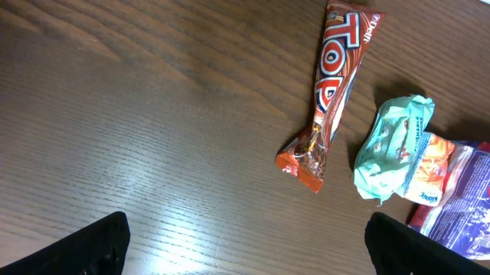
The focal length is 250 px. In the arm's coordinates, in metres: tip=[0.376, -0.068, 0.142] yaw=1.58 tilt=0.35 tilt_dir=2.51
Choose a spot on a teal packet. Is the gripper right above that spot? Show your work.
Teal packet: at (387, 156)
Where the gripper would land: (212, 145)
Offset right in the picture ~ 0.166 m
Offset up in the picture ~ -0.009 m
Picture right, in the arm's axes = (cos(yaw), sin(yaw)) = (cos(1.58), sin(1.58)) = (-0.009, 1.000)
Picture up, in the arm's axes = (-sin(yaw), cos(yaw)) = (-1.000, -0.009)
Move = offset right * picture right + offset up * picture up = 0.166 * (-0.009, 1.000) + (-0.009) * (-1.000, -0.009) = (0.008, 0.166) m
Goal = tip + move = (0.376, -0.068) + (0.008, 0.166) = (0.384, 0.098) m
Distance to move = sqrt(0.008**2 + 0.166**2) = 0.166 m
Lined up (within 0.02 m)? 0.166 >= 0.02, so no
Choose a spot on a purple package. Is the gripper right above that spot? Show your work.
Purple package: at (453, 222)
Where the gripper would land: (212, 145)
Offset right in the picture ~ 0.257 m
Offset up in the picture ~ -0.085 m
Picture right, in the arm's axes = (cos(yaw), sin(yaw)) = (cos(1.58), sin(1.58)) = (-0.009, 1.000)
Picture up, in the arm's axes = (-sin(yaw), cos(yaw)) = (-1.000, -0.009)
Move = offset right * picture right + offset up * picture up = 0.257 * (-0.009, 1.000) + (-0.085) * (-1.000, -0.009) = (0.083, 0.258) m
Goal = tip + move = (0.376, -0.068) + (0.083, 0.258) = (0.459, 0.190) m
Distance to move = sqrt(0.083**2 + 0.258**2) = 0.271 m
Lined up (within 0.02 m)? 0.271 >= 0.02, so no
